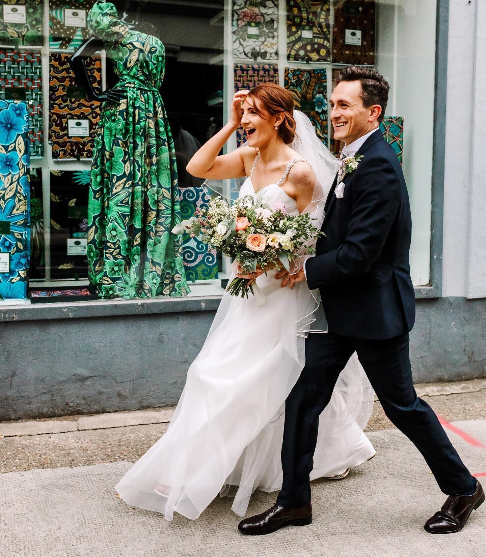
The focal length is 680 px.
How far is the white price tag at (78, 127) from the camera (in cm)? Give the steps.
Opposite edges: (67, 128), (89, 128)
Actual size ≈ 15.4 cm
Size in pixels = 89 − 67 = 22 px
Distance = focal length × actual size ÷ size in pixels = 680 × 15.4 ÷ 22 = 476.0 cm
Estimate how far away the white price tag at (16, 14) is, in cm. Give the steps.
Opposite edges: (3, 14), (25, 14)
Actual size ≈ 15.6 cm
Size in pixels = 25 − 3 = 22 px
Distance = focal length × actual size ÷ size in pixels = 680 × 15.6 ÷ 22 = 482.2 cm
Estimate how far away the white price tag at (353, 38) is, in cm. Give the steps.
Opposite edges: (344, 37), (361, 37)
Actual size ≈ 13.4 cm
Size in pixels = 361 − 344 = 17 px
Distance = focal length × actual size ÷ size in pixels = 680 × 13.4 ÷ 17 = 536.0 cm
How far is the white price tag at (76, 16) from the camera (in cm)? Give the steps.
Opposite edges: (64, 18), (86, 18)
Actual size ≈ 15.4 cm
Size in pixels = 86 − 64 = 22 px
Distance = focal length × actual size ÷ size in pixels = 680 × 15.4 ÷ 22 = 476.0 cm
